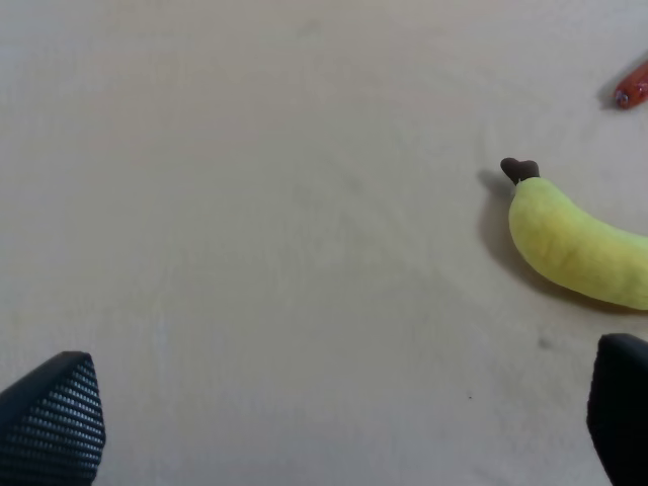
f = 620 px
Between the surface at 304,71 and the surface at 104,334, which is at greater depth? surface at 304,71
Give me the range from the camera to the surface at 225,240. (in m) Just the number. 0.433
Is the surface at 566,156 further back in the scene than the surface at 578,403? yep
